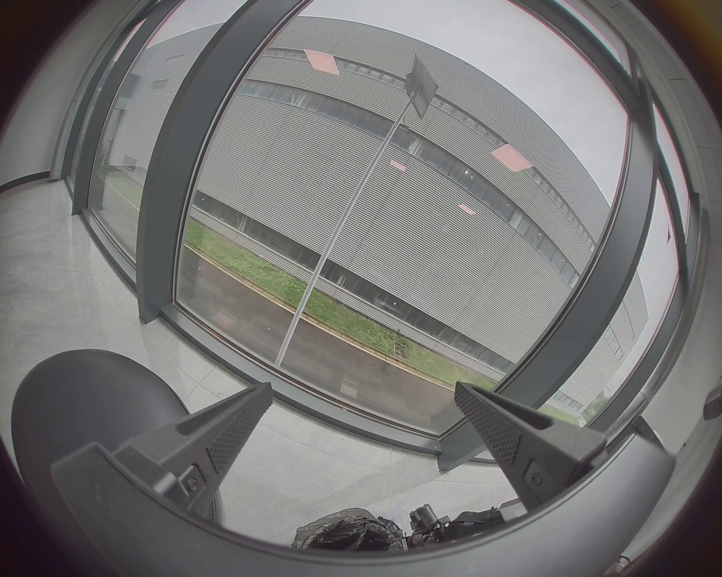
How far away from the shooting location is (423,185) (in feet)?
1.506

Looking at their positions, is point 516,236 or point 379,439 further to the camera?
point 379,439

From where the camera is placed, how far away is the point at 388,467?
0.594 meters

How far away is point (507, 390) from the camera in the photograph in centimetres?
58.2

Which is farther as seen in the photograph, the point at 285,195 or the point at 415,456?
the point at 415,456

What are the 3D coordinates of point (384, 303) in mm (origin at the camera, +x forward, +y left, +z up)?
(581, -71, -41)

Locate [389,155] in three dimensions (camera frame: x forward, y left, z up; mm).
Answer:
(442, -74, 348)

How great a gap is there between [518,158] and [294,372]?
1.051 metres

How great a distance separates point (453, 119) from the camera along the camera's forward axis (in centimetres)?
38.6

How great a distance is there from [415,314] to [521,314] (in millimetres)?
372

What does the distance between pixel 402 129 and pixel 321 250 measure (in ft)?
1.315

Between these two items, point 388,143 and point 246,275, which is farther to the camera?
point 246,275

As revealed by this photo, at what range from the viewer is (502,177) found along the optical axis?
0.418 m

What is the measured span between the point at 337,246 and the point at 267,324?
382 millimetres

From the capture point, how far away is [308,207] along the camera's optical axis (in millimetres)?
506

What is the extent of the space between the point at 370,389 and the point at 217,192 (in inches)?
35.19

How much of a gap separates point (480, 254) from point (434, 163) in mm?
278

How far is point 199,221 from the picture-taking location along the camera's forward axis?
0.533 metres

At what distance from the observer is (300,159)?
18.19 inches

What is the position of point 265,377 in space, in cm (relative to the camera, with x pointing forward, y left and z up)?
(67.3, 37.2, -34.3)

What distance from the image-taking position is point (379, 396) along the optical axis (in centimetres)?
71.9
